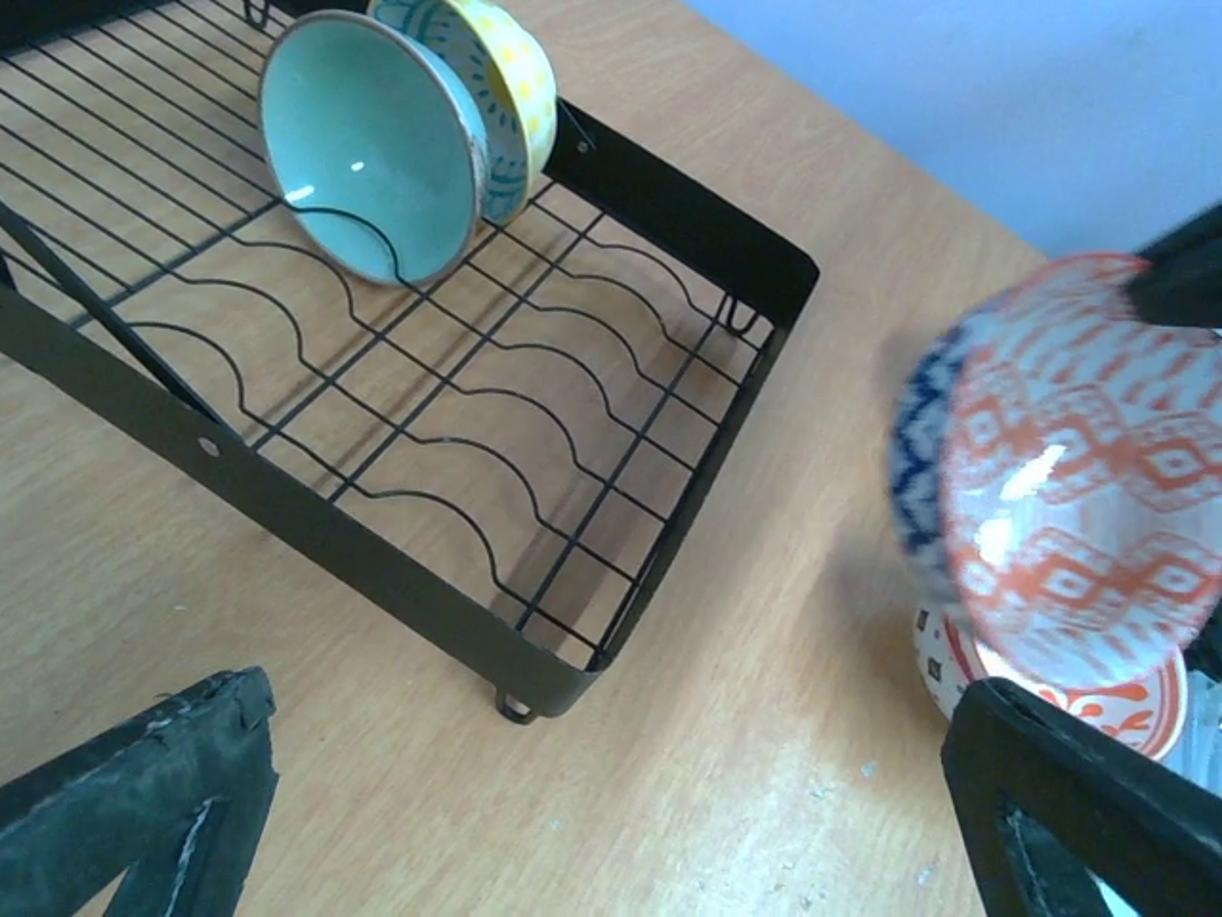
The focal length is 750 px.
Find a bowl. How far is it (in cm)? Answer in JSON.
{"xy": [375, 138], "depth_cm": 36.2}
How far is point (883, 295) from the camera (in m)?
0.542
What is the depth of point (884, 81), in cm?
68.0
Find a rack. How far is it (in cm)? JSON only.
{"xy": [489, 444], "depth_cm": 35.7}
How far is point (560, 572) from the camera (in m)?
0.333
